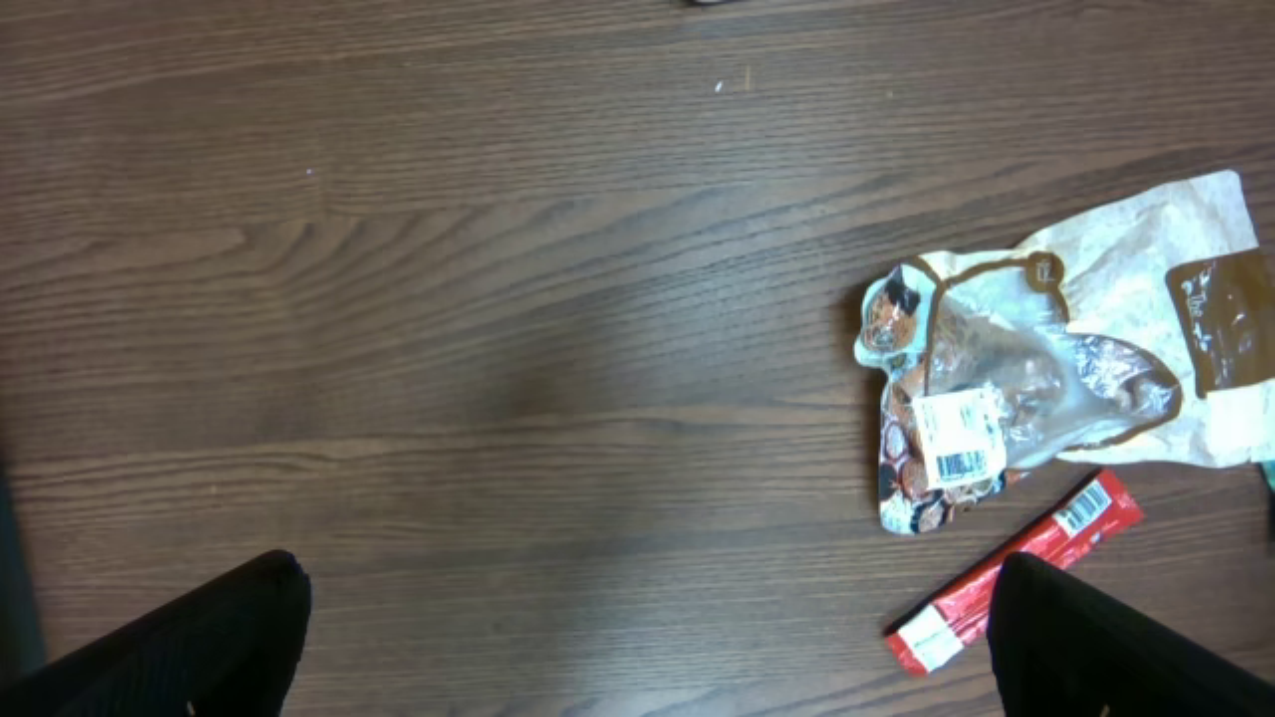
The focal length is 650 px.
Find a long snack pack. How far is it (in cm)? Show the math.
Pixel: (1100, 510)
Edge pixels: (897, 658), (1126, 492)
Apparent size = √((1126 − 897)² + (658 − 492)²) = 283 px
Real size ≈ 15.9 cm
Depth = focal length × real size ÷ apparent size = 650 × 15.9 ÷ 283 = 36.5 cm
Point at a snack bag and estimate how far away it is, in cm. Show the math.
Pixel: (1072, 347)
Edge pixels: (1041, 231), (1089, 461)
Apparent size = √((1089 − 1041)² + (461 − 231)²) = 235 px
Real size ≈ 13.2 cm
Depth = focal length × real size ÷ apparent size = 650 × 13.2 ÷ 235 = 36.5 cm
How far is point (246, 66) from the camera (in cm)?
36.0
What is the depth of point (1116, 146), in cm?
36.2
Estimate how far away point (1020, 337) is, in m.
0.34
